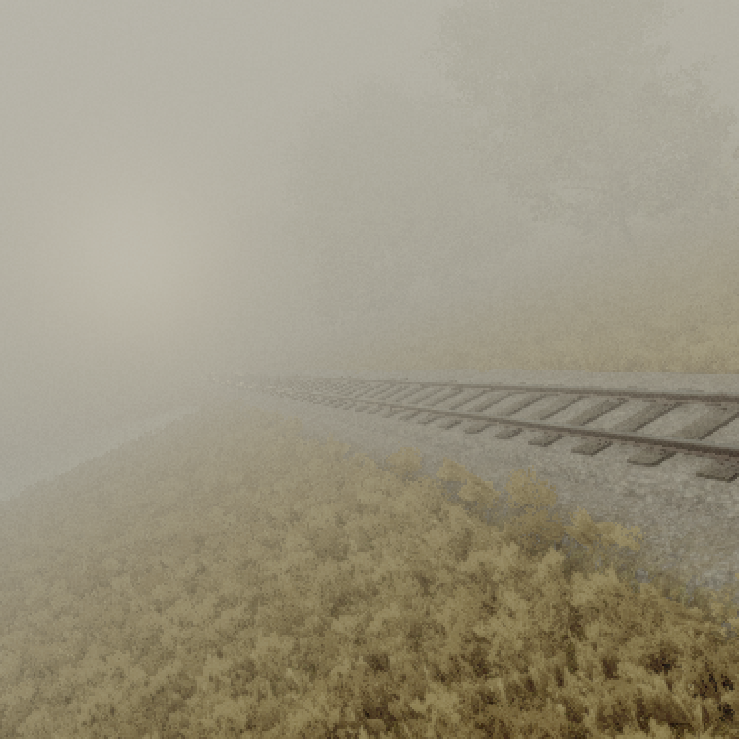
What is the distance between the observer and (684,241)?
2959 centimetres

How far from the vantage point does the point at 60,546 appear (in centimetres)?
2020

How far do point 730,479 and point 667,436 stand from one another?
1.44 metres

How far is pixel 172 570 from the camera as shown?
14413 millimetres

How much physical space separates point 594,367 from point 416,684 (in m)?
10.4

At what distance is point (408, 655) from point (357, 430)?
1139 cm

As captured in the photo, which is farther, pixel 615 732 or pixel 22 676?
pixel 22 676

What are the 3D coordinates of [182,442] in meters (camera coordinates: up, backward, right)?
(-3.86, -32.68, -9.98)

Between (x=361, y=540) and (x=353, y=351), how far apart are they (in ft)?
93.0

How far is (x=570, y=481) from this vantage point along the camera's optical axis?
33.7 ft

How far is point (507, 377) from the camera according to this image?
18.2 meters

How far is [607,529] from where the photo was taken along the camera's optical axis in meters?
8.35

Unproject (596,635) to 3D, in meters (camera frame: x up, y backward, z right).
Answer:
(-2.83, -6.94, 2.38)

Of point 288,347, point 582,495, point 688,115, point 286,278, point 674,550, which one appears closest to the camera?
point 674,550

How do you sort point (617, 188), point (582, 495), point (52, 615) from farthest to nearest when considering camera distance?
1. point (617, 188)
2. point (52, 615)
3. point (582, 495)

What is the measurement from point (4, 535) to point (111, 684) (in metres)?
21.1

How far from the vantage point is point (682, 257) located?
26.6m

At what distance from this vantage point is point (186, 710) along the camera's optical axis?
27.9 ft

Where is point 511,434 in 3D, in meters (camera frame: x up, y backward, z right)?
(-1.30, -12.83, 2.77)

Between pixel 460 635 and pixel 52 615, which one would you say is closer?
pixel 460 635

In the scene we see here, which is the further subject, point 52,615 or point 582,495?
point 52,615

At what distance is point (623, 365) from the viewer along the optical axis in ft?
51.3

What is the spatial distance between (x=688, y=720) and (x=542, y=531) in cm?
337
